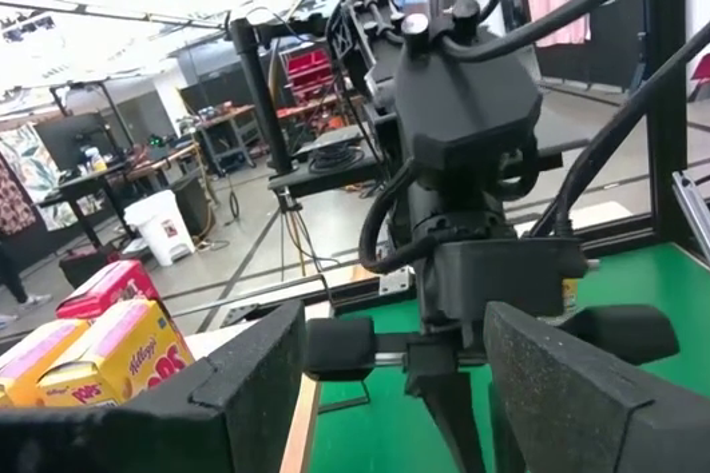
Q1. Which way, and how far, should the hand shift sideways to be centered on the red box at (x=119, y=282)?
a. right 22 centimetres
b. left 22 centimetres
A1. b.

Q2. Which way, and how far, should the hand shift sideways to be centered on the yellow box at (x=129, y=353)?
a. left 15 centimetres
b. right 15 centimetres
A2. a.

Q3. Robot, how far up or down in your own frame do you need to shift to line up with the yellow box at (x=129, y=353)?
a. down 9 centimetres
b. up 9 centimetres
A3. a.

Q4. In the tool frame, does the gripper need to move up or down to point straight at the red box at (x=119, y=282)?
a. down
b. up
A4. a.

